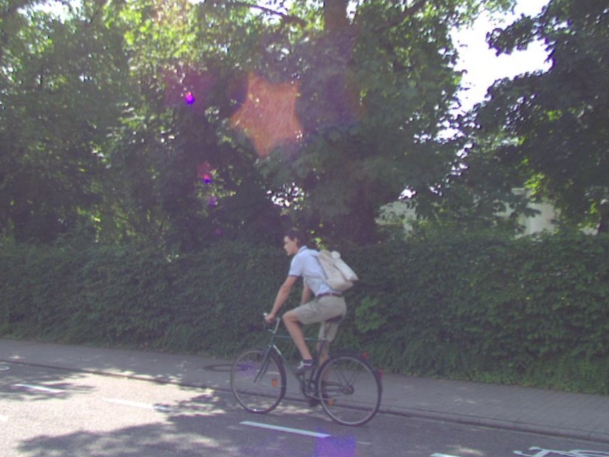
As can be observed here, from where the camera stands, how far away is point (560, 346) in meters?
9.02

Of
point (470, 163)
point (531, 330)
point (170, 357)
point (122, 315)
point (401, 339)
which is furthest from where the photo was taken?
point (122, 315)

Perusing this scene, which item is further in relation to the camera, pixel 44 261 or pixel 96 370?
pixel 44 261

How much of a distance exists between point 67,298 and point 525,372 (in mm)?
9367

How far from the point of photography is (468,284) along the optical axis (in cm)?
973

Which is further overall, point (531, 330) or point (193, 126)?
point (193, 126)

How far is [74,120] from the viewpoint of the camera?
1754 centimetres

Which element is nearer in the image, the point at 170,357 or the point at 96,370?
the point at 96,370

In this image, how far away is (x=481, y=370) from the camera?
31.3ft

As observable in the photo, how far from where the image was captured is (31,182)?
21.4m

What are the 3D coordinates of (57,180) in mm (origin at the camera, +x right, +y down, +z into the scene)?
(-7948, -1509, 21854)

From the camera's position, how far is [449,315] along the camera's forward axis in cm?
982

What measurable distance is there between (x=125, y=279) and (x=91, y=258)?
1.53 m

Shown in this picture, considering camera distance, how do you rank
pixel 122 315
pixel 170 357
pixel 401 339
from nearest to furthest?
pixel 401 339
pixel 170 357
pixel 122 315

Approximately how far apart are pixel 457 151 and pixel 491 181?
3.98 feet

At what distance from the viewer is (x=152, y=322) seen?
42.4 feet

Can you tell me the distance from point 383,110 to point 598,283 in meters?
3.35

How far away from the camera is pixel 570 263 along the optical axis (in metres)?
8.94

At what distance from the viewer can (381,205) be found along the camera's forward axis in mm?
11849

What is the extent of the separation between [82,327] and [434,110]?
8074mm

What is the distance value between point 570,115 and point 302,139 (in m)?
5.18

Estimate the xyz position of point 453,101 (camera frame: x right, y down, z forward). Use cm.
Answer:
(218, -185, 1098)

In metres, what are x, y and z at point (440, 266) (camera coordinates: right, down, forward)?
(1.83, 0.52, 9.91)
